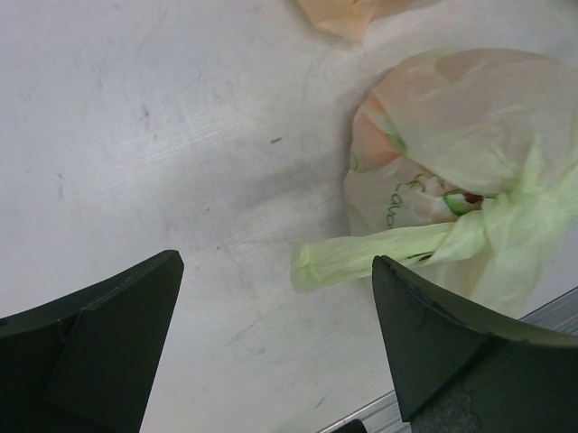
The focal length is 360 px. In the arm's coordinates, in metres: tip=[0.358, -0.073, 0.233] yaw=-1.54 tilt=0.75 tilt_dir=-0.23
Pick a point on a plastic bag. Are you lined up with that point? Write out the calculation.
Plastic bag: at (464, 148)
Going straight down, the gripper lands at: (234, 202)
Gap right in the picture ~ 0.156 m
Gap up in the picture ~ 0.051 m
Picture right, in the arm's axes = (cos(yaw), sin(yaw)) = (cos(-1.54), sin(-1.54)) = (0.031, -1.000)
Picture up, in the arm's axes = (-sin(yaw), cos(yaw)) = (1.000, 0.031)
Move = gap right * picture right + gap up * picture up = 0.156 * (0.031, -1.000) + 0.051 * (1.000, 0.031) = (0.056, -0.154) m
New position = tip + move = (0.358, -0.073) + (0.056, -0.154) = (0.414, -0.227) m
Length of the move = sqrt(0.056**2 + (-0.154)**2) = 0.164 m
Lined up (within 0.02 m)? 0.164 >= 0.02, so no
